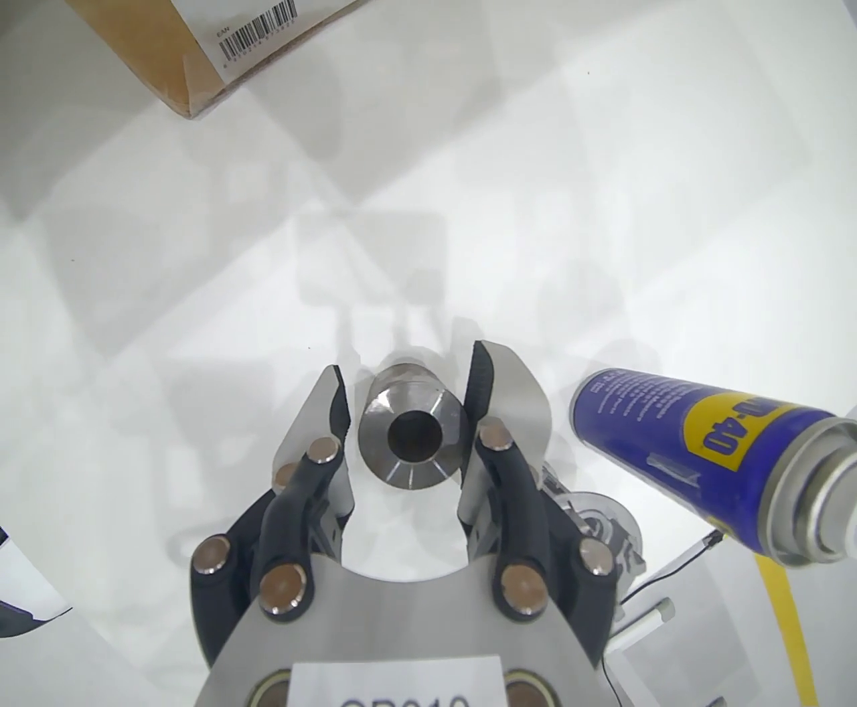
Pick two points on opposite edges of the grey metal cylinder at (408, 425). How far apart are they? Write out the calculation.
Real span: about 3.5 cm
Edges: (362, 414), (463, 439)
Span in the image = sqrt((463 - 362)^2 + (439 - 414)^2) = 104 px
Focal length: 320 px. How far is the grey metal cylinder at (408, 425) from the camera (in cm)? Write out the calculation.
Depth = focal length * real span / span in the image = 320 * 3.5 / 104 = 10.8 cm
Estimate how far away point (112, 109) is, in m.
0.129
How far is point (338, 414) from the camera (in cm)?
10.8
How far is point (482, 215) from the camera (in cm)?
14.6
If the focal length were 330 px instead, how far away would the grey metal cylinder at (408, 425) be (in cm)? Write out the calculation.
Depth = focal length * real span / span in the image = 330 * 3.5 / 104 = 11.1 cm
